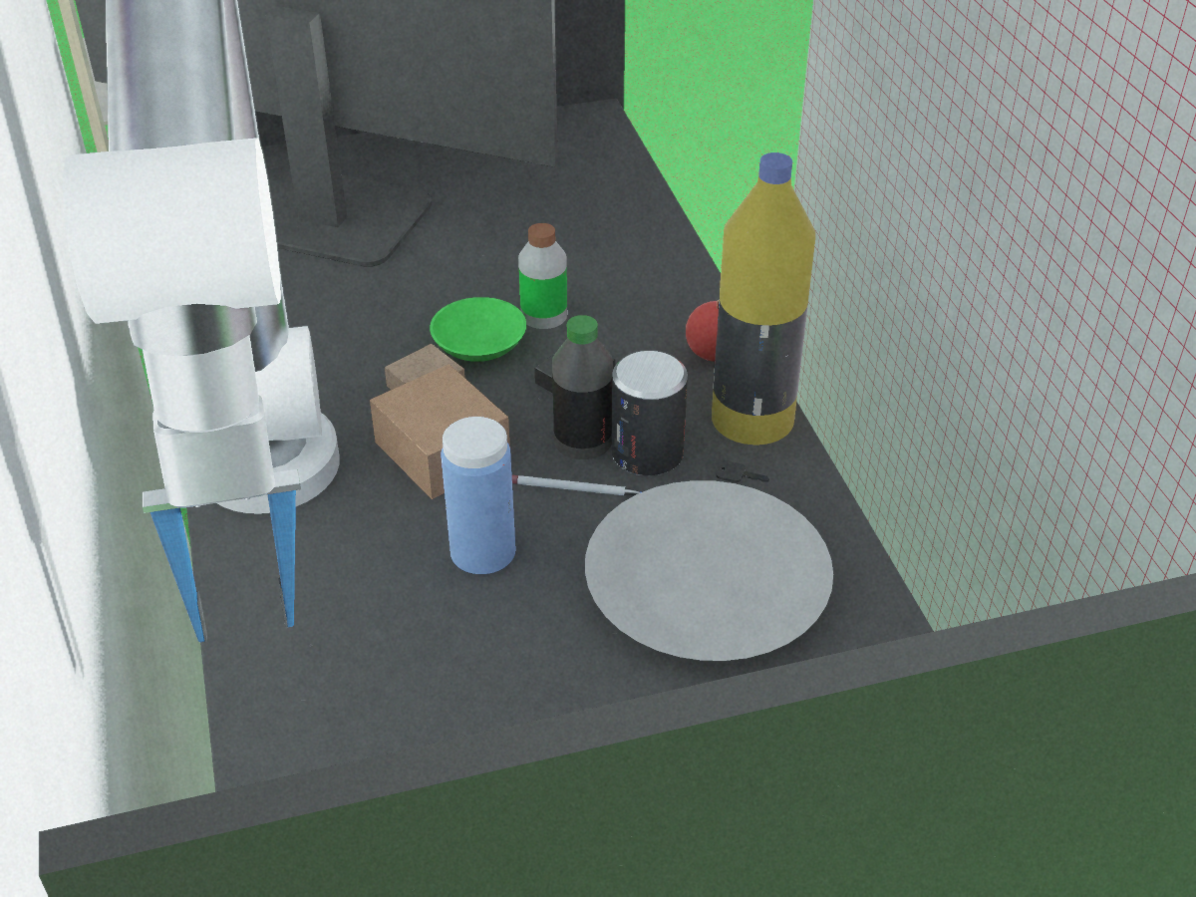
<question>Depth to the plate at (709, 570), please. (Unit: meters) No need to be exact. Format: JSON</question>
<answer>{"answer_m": 1.4}</answer>
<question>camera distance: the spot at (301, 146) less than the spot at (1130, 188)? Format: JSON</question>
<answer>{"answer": false}</answer>
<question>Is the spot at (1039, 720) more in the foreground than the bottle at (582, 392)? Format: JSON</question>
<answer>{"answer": true}</answer>
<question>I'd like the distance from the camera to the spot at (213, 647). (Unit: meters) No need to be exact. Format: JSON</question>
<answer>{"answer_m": 1.3}</answer>
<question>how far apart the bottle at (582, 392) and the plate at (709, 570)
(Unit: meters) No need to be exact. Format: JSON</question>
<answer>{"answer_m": 0.2}</answer>
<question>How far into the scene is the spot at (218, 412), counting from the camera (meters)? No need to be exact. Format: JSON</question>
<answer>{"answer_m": 1.0}</answer>
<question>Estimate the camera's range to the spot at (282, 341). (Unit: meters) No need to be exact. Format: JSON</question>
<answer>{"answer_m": 1.4}</answer>
